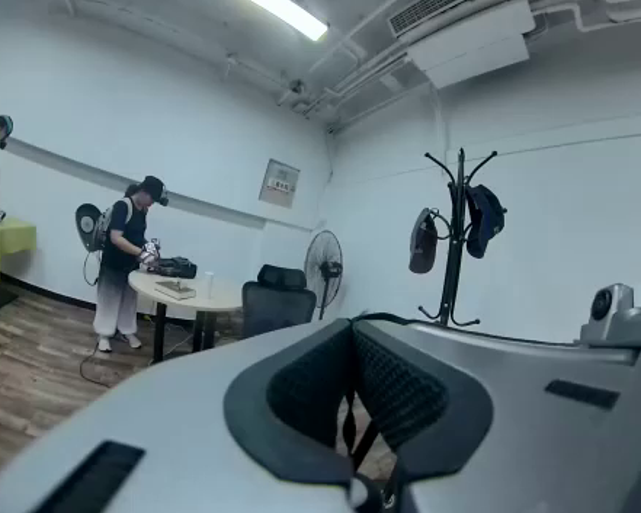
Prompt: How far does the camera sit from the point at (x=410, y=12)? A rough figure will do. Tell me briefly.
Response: The camera is separated from the point at (x=410, y=12) by 97 cm.

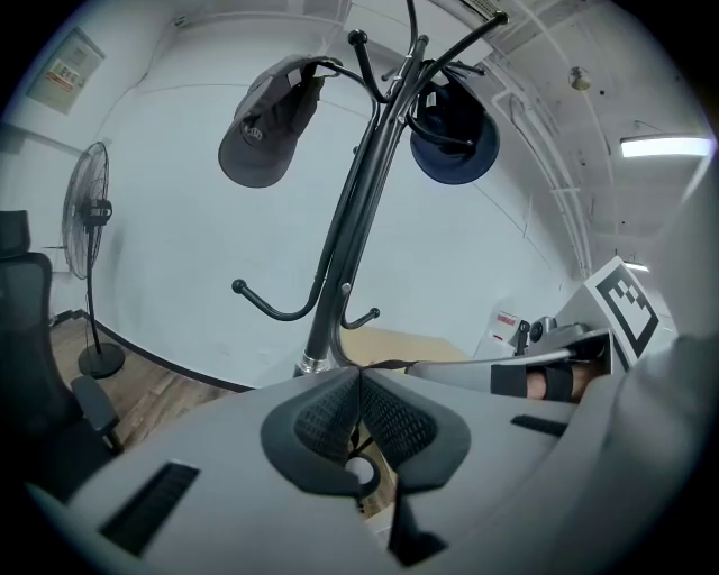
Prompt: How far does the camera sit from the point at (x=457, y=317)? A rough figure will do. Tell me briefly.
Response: The camera is separated from the point at (x=457, y=317) by 156 cm.

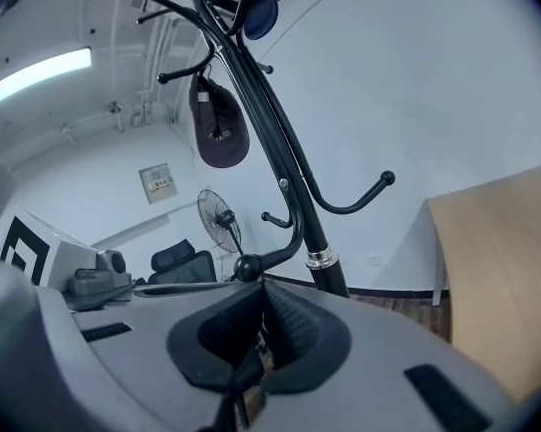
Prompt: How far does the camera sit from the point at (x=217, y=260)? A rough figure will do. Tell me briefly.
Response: The camera is separated from the point at (x=217, y=260) by 250 cm.

